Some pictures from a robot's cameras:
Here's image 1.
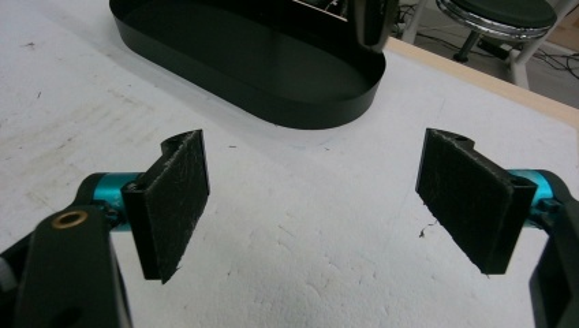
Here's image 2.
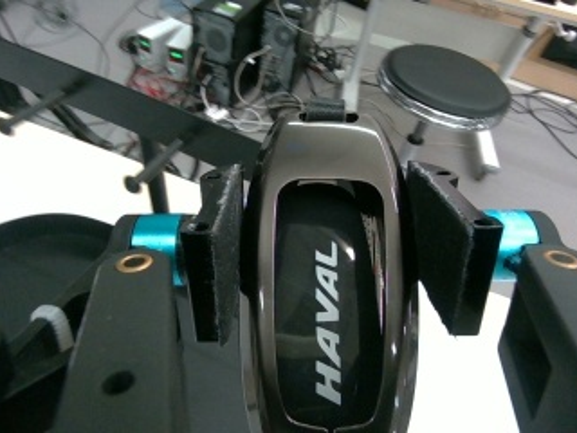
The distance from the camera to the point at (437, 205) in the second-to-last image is ten centimetres.
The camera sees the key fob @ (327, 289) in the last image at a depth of nine centimetres.
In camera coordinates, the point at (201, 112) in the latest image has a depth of one hundred forty-seven centimetres.
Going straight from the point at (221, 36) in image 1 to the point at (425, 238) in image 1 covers twenty-nine centimetres.
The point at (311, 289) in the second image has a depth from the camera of nine centimetres.
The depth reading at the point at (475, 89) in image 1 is thirty-two centimetres.
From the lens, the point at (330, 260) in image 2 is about ten centimetres away.
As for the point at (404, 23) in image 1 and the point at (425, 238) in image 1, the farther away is the point at (404, 23) in image 1.
